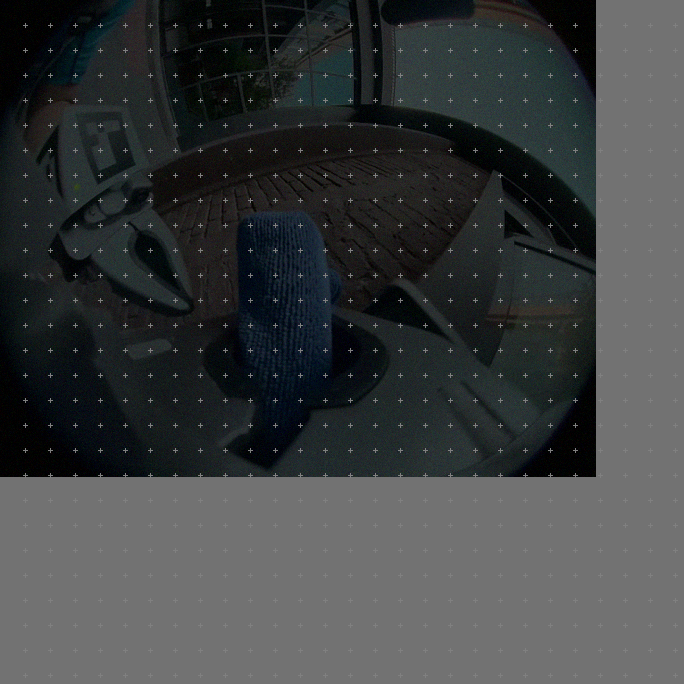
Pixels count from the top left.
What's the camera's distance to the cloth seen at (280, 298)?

60mm

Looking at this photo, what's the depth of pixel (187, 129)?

2447mm

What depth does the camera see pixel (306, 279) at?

64mm

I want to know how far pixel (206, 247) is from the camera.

399mm

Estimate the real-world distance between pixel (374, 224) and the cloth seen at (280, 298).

432mm

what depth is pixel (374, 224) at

410mm

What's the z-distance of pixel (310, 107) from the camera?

3080mm

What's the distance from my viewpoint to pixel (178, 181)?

614mm

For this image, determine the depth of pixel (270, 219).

69mm

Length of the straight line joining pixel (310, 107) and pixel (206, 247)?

4498mm

